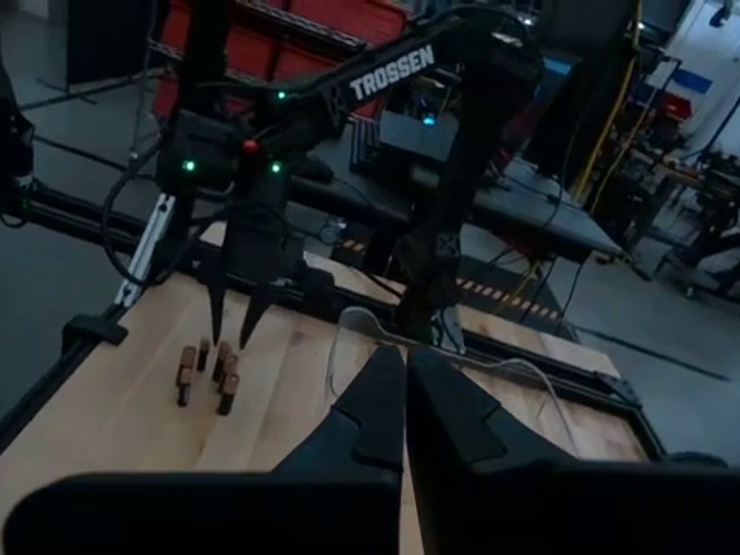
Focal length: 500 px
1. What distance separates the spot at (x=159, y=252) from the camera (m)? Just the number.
0.65
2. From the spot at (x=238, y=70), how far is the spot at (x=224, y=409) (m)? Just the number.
2.32
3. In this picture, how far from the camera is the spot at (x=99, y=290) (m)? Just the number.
1.86
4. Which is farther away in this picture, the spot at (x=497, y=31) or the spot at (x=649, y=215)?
spot at (x=649, y=215)
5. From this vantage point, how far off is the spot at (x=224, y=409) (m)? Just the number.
0.51
